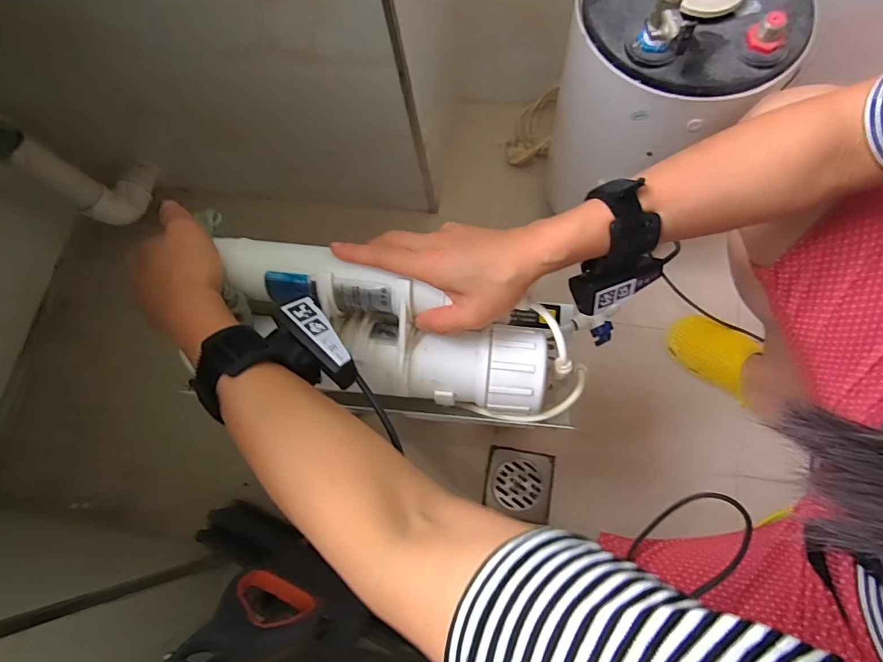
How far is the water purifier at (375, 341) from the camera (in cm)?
37.5
